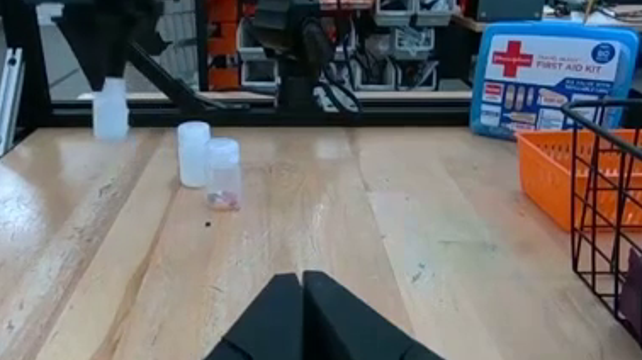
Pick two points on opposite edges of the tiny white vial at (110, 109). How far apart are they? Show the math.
Physical span ~ 6.4 cm
Endpoints: (110, 77), (110, 140)
Span in pixels = 140 - 77 = 63 px
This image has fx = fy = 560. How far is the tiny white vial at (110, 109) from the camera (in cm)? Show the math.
Depth = focal length * physical span / span in pixels = 560 * 6.4 / 63 = 56.9 cm
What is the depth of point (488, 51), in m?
0.665
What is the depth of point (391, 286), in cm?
40.1
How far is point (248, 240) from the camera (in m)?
0.467
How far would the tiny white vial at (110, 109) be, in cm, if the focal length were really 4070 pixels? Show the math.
Depth = focal length * physical span / span in pixels = 4070 * 6.4 / 63 = 413.5 cm
